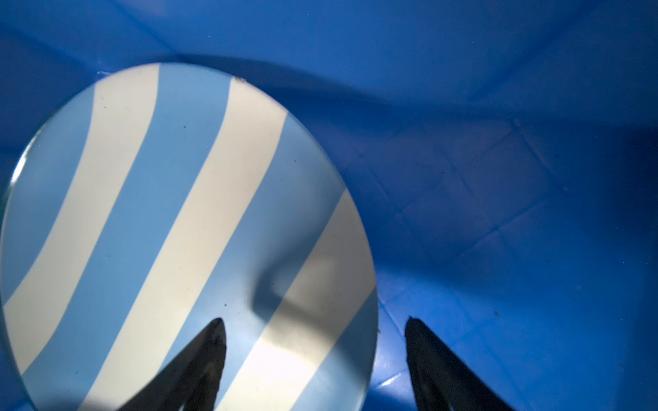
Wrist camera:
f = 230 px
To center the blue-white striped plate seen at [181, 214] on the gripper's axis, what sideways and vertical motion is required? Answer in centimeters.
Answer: You'd move 6.4 cm left and 3.1 cm up.
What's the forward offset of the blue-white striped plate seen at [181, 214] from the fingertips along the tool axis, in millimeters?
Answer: 36 mm ahead.
